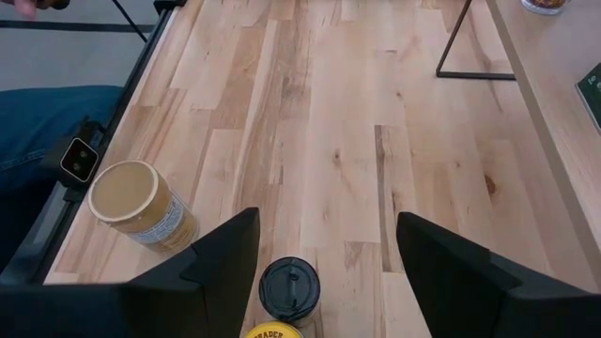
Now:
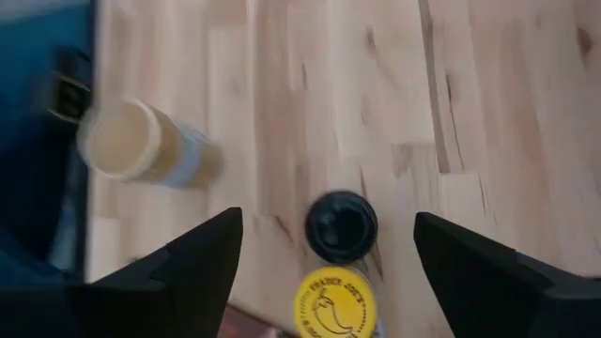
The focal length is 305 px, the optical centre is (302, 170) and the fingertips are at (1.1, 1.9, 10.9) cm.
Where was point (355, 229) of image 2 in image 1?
[302, 291]
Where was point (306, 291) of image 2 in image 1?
out of view
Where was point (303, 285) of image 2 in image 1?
[248, 336]
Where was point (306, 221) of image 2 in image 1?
[261, 279]
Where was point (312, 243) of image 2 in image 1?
[263, 299]
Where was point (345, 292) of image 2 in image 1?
out of view
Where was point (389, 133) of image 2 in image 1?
[343, 232]
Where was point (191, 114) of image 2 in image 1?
[181, 187]
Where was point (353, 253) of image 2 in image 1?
[297, 313]
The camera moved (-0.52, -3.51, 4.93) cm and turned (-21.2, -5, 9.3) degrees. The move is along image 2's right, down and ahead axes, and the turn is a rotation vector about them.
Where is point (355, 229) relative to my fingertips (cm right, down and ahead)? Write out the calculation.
In image 1: (302, 291)
Lens distortion: small
Corrected for the turn = (302, 291) rotated by (21.2, 5, -9.3) degrees = (337, 170)
Shift in y = 170 - 229 = -59 px
Pixels from centre = 170 - 170 = 0 px
Depth = (focal length * move down - pixels from centre * move ahead) / shift = (305 * (-3.51) - 0 * 4.93) / (-59) = (-1070.55 - 0) / (-59) = -1070.55 / (-59) = 18.1 cm
Right of the camera = (x - centre x) * depth / focal length = (355 - 302) * 18.1 / 305 = 3.1 cm
Down from the camera = (y - centre y) * depth / focal length = (229 - 170) * 18.1 / 305 = 3.5 cm
From the fingertips = (right, down, depth) - fingertips = (3.1, 3.5, 18.1) - (1.1, 1.9, 10.9) = (2.0, 1.6, 7.2) cm
Is that point where the fingertips would close? no
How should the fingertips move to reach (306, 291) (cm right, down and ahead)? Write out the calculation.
In image 1: out of view, so can't triangulate
Depth by eye ≈ 17.8 cm
Right of the camera = (x - centre x) * depth / focal length = (306 - 302) * 17.8 / 305 = 0.2 cm
Down from the camera = (y - centre y) * depth / focal length = (291 - 170) * 17.8 / 305 = 7.1 cm
From the fingertips = (right, down, depth) - fingertips = (0.2, 7.1, 17.8) - (1.1, 1.9, 10.9) = (-0.9, 5.2, 6.9) cm
Is that point where the fingertips would close? no
